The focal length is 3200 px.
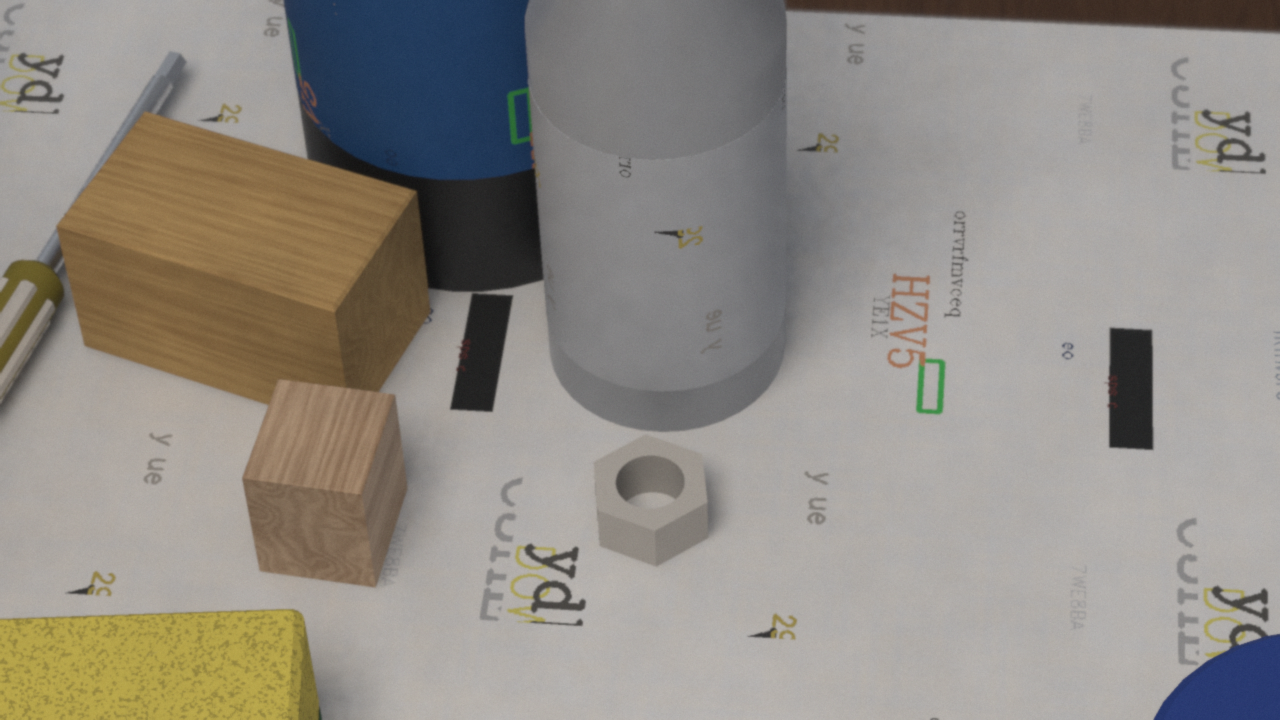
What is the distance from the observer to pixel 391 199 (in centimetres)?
76.9

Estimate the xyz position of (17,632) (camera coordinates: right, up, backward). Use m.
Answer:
(-0.134, -0.059, -0.690)

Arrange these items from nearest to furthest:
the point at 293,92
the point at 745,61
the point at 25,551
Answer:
the point at 745,61 < the point at 25,551 < the point at 293,92

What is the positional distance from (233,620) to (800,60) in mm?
257

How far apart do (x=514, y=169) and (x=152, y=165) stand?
0.088 meters

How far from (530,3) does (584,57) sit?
2.8cm

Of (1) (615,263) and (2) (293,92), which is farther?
(2) (293,92)

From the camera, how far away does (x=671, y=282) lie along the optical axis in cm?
73.7

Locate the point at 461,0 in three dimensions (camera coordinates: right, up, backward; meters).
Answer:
(-0.041, 0.083, -0.737)

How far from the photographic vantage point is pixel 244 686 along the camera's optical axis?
0.679m

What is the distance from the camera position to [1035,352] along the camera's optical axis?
790mm

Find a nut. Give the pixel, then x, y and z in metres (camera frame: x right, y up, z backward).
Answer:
(651, 475), at (0.003, -0.027, -0.759)

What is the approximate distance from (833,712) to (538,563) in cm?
8.1

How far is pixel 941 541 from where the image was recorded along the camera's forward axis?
2.463 ft

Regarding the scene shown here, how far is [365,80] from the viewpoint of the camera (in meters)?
0.763

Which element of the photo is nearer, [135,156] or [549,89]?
[549,89]

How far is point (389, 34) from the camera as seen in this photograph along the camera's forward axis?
747 millimetres

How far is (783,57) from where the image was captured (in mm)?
715
